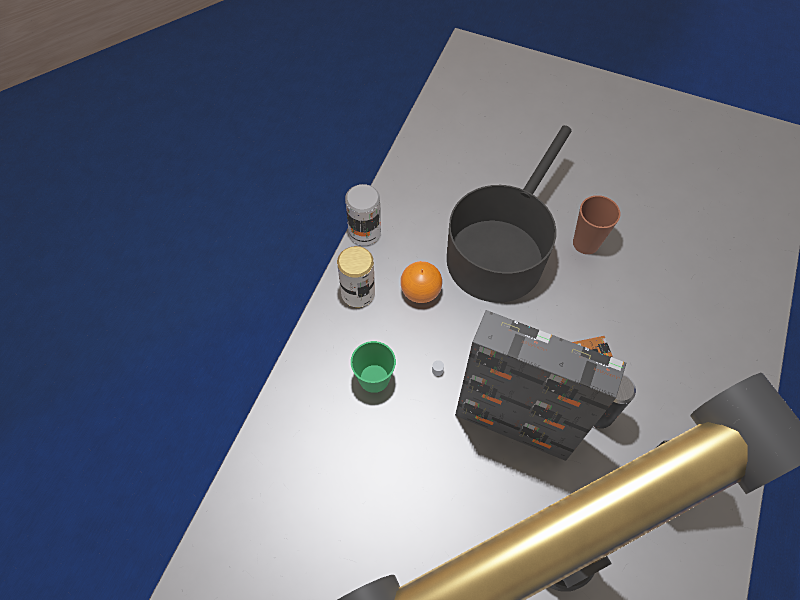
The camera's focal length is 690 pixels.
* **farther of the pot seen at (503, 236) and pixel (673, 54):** Pixel (673, 54)
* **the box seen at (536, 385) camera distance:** 0.99m
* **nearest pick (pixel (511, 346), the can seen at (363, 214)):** Pixel (511, 346)
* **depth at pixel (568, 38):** 3.02m
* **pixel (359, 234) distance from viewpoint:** 1.36m
